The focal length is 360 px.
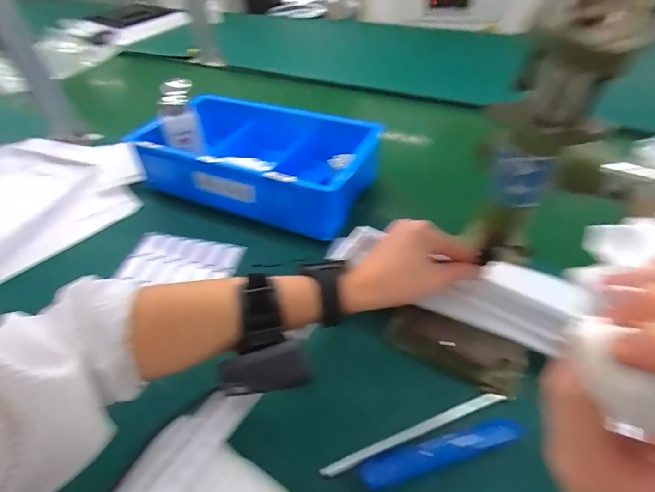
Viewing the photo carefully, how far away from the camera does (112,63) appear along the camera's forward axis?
3.553 ft

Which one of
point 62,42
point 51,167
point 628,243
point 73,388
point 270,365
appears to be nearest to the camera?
point 628,243

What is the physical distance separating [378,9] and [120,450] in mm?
1323

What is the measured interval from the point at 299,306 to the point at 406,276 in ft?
0.327

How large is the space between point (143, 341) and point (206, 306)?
5.0 centimetres

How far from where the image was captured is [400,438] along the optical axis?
33.7 cm

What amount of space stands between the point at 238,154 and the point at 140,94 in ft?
2.798

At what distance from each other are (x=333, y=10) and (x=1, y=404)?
6.432ft

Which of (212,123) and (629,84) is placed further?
(629,84)

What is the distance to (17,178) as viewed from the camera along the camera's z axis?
25.48 inches

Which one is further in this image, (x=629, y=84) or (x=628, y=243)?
(x=629, y=84)

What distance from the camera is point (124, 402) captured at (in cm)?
27.8

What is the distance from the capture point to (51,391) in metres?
0.218

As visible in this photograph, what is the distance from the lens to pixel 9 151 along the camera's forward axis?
68.2 centimetres

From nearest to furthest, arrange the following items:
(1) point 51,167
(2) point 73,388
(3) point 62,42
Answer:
(2) point 73,388, (1) point 51,167, (3) point 62,42

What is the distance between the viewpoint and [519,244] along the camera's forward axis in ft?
1.034

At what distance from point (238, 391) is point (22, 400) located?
0.139 m

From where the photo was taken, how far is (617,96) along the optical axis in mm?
681

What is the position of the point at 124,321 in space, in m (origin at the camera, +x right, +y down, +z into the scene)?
(-0.145, 0.054, 0.254)

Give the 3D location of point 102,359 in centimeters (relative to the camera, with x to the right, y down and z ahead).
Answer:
(-15.2, 7.6, 24.0)

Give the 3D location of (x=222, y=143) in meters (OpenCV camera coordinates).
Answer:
(-0.172, -0.168, 0.580)

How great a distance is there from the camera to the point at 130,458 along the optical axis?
0.940 ft

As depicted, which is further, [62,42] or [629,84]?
[62,42]
